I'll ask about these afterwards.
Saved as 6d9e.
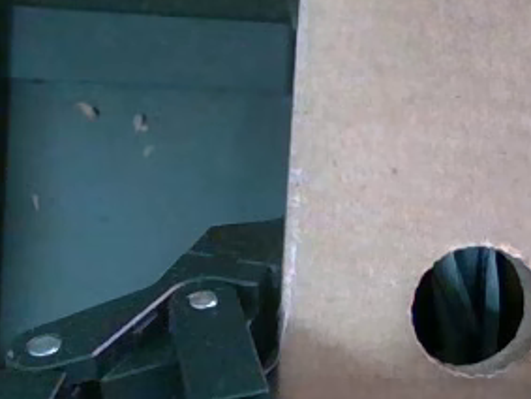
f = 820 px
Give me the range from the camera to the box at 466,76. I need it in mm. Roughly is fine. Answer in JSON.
{"result_mm": 118}
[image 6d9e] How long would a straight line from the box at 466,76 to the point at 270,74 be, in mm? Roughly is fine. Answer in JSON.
{"result_mm": 359}
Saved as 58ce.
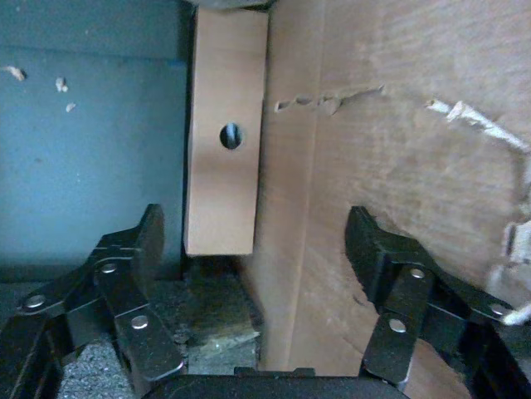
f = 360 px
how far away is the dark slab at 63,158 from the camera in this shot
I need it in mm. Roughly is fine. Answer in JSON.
{"result_mm": 256}
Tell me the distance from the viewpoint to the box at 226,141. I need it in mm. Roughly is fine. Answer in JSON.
{"result_mm": 246}
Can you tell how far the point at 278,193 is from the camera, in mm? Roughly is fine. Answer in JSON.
{"result_mm": 232}
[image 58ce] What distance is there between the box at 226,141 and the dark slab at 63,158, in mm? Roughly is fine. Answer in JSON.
{"result_mm": 123}
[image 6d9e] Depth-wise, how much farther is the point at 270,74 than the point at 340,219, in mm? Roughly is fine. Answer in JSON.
{"result_mm": 351}
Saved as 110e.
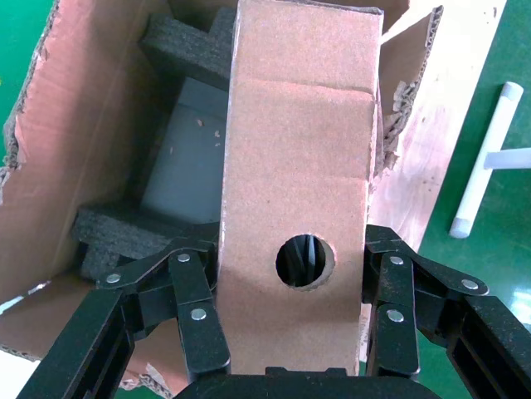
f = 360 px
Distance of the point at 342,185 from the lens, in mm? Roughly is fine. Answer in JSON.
{"result_mm": 123}
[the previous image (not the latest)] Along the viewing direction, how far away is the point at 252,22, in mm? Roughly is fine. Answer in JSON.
{"result_mm": 232}
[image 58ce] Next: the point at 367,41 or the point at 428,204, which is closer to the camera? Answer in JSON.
{"result": "point at 428,204"}
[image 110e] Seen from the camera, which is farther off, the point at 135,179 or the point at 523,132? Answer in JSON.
{"result": "point at 523,132"}
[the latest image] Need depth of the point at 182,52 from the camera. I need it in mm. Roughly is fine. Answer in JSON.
{"result_mm": 434}
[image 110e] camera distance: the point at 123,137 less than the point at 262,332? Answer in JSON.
{"result": false}
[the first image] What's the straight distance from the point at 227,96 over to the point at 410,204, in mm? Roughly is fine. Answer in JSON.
{"result_mm": 364}
